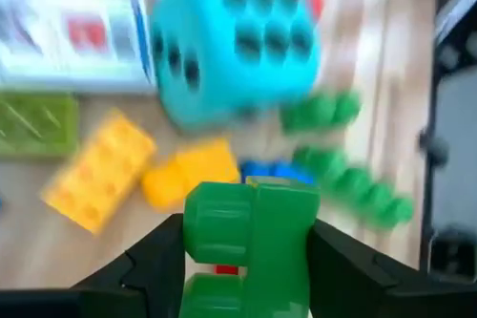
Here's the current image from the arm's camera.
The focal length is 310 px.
Prompt: If the photo were rotated 180 degrees, would the green brick at (244, 258) be to the right or left of the yellow bricks at (99, 172)?
Response: left

Prompt: If you reflected this image in a mirror held along its bottom edge, would the reflection show the green brick at (244, 258) to the right or left of the yellow bricks at (99, 172)?
Response: right

